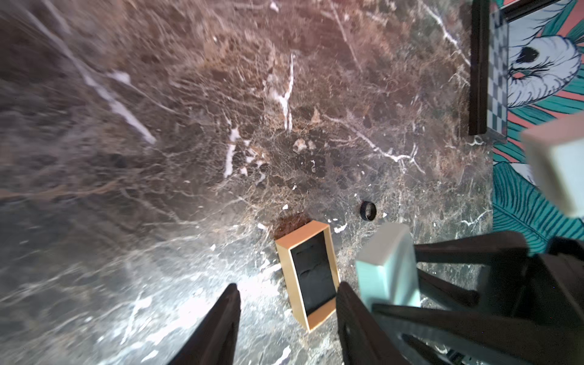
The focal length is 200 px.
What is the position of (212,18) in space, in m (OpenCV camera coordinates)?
(-0.059, -0.118, 0.162)

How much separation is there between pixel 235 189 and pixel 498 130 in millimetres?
601

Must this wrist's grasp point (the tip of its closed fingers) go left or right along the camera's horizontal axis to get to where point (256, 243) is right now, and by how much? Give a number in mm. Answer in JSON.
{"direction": "left", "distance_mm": 27}

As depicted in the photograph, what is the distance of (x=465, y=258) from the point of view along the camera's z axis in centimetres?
12.9

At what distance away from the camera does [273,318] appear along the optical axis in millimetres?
190

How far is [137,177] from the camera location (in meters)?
0.136

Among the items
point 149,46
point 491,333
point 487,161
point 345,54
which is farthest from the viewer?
point 487,161

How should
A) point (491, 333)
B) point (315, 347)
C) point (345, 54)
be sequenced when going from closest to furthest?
point (491, 333)
point (315, 347)
point (345, 54)

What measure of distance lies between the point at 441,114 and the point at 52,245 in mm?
507

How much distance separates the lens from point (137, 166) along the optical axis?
0.136m

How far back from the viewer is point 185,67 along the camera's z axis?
0.151 meters

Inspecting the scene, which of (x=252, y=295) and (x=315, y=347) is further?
(x=315, y=347)

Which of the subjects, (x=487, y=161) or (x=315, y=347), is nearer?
(x=315, y=347)

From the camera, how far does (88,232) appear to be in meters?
0.123

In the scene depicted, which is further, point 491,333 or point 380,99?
point 380,99

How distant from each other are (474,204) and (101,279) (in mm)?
631

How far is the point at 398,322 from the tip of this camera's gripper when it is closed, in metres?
0.066

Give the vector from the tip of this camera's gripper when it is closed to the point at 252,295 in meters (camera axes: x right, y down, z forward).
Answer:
(-0.030, 0.046, 0.083)

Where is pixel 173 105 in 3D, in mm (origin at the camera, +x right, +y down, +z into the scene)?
(-81, -49, 147)

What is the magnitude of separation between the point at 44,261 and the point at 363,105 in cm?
30.2

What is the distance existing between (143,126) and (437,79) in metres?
0.450

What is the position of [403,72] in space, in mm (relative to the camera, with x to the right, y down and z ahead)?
(175, -148, 307)

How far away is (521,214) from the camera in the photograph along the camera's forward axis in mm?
526

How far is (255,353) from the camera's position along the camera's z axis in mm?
180

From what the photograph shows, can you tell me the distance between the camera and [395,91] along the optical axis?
29.6 cm

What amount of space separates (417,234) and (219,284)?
1.014 feet

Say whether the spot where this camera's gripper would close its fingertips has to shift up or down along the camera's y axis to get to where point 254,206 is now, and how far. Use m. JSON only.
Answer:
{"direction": "up", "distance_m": 0.026}
